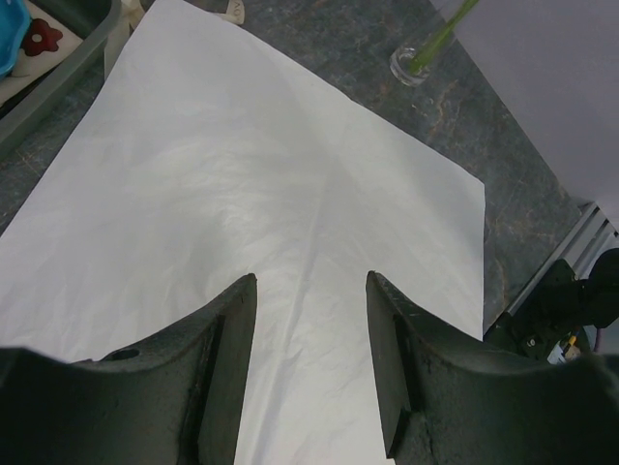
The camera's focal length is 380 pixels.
The surface at column 407, row 427 is how far from the camera? Answer in a sentence.
Answer:
I'd say 83 millimetres.
What is the depth value of the surface at column 148, row 110? Tell me briefly.
Answer:
Somewhere near 401 millimetres.
Let me know the depth of the surface at column 363, row 271. Answer in a sentence.
Answer:
It's roughly 451 millimetres from the lens.
How much distance separates the camera from the surface at column 422, row 353? Tell me briefly.
Answer:
75 millimetres.
What's the camera's distance to the surface at column 434, row 325? Answer in a sentence.
Answer:
It's roughly 93 millimetres from the lens.
Kindly provide the distance between the surface at column 434, row 325 and the surface at column 349, row 164. Tell me briefly.
Answer:
422 millimetres or so.
Distance of the surface at column 200, row 111 from the lens? Answer in a sentence.
Answer:
The camera is 425 millimetres from the surface at column 200, row 111.
